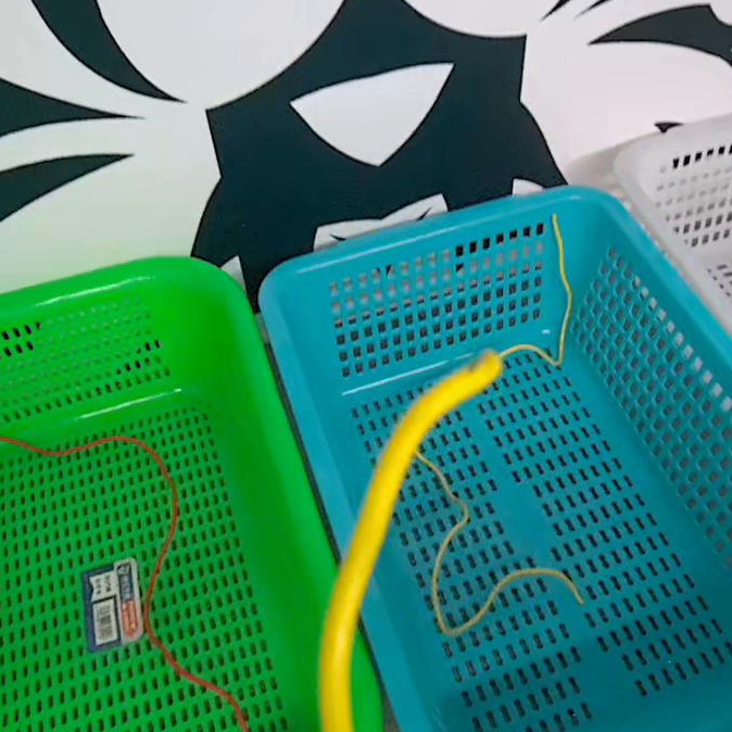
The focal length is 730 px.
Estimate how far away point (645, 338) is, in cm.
49.2
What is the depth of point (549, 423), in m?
0.54
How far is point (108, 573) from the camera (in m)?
0.47
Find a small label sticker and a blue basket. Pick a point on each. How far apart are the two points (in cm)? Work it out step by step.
Small label sticker: at (114, 622), depth ~ 44.8 cm
Blue basket: at (635, 468), depth ~ 50.7 cm
Difference across the image ~ 35.2 cm
Depth difference = 50.7 - 44.8 = 5.9 cm
Distance = sqrt(difference across the image**2 + depth difference**2) = sqrt(35.2**2 + 5.9**2) = 35.7 cm
